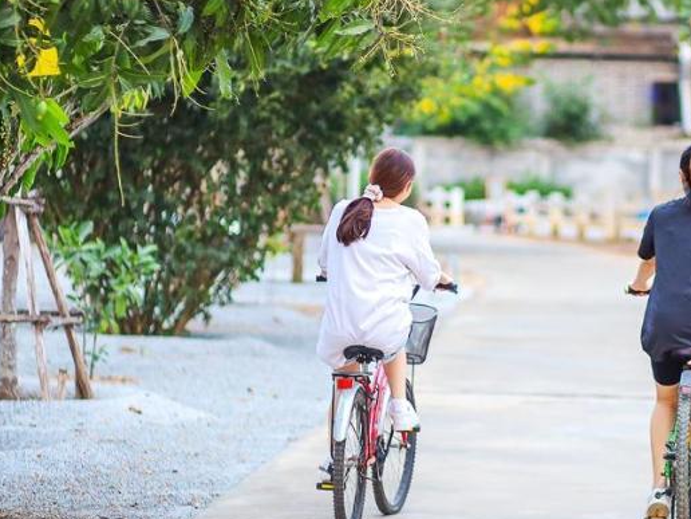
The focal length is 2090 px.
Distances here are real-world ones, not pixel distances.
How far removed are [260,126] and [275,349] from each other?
2.05 meters

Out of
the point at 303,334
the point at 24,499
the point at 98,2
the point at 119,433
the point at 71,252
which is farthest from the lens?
the point at 303,334

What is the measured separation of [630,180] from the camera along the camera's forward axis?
50.1 metres

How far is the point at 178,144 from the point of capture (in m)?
18.0

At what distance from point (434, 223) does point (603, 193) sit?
12.7ft

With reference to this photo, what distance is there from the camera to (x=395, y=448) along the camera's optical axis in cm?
1031

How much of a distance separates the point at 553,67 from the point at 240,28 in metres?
47.3

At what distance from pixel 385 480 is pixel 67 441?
228cm

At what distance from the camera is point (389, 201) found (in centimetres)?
978

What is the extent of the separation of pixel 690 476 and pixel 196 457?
3.93 metres

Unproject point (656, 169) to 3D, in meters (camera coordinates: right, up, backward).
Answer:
(7.43, 2.13, -49.47)

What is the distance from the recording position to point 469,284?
29114 millimetres

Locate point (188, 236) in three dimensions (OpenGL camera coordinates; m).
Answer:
(-1.37, 0.20, -18.43)

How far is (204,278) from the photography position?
18847 millimetres

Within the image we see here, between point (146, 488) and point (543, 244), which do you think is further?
point (543, 244)

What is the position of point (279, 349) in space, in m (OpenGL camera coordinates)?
(-0.59, -0.80, -18.93)

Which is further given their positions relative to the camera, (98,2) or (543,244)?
(543,244)

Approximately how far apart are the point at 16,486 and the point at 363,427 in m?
2.01

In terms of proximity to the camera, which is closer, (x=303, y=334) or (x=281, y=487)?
(x=281, y=487)

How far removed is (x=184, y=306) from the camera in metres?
19.2

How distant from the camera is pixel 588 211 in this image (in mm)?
45439

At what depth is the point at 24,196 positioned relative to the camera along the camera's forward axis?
1292 centimetres

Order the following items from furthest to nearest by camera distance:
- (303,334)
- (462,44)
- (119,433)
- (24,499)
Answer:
1. (462,44)
2. (303,334)
3. (119,433)
4. (24,499)
